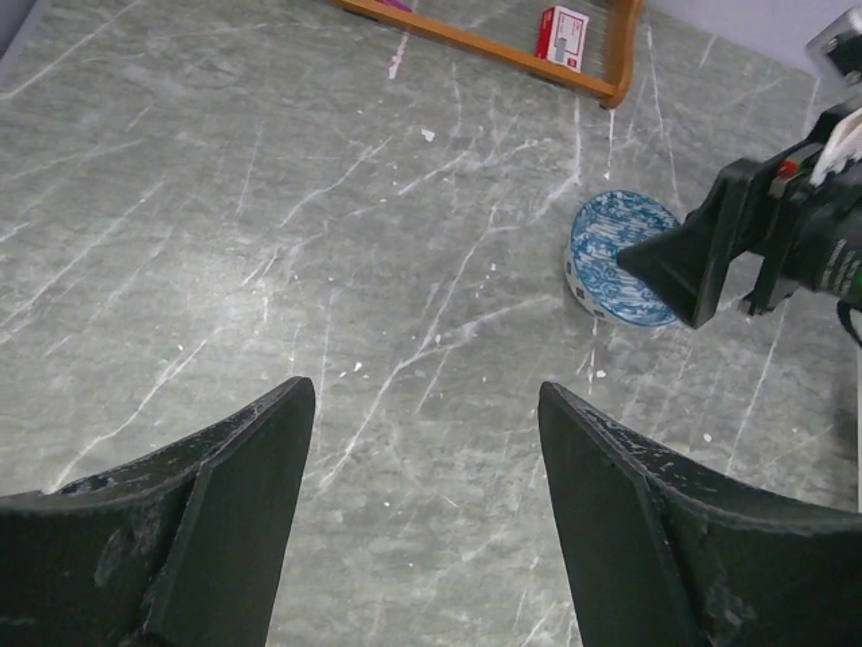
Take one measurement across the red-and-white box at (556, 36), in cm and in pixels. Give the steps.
Actual span ≈ 4.4 cm
Opposite edges: (540, 33), (583, 41)
Span in pixels = √((583 - 540)² + (41 - 33)²) = 44 px
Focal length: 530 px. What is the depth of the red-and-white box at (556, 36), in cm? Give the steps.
Depth = focal length · actual span / span in pixels = 530 · 4.4 / 44 = 53.0 cm
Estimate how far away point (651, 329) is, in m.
0.472
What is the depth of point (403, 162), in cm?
45.8
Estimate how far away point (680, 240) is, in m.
0.311
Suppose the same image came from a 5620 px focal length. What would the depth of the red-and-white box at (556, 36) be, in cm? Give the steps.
Depth = focal length · actual span / span in pixels = 5620 · 4.4 / 44 = 562.0 cm
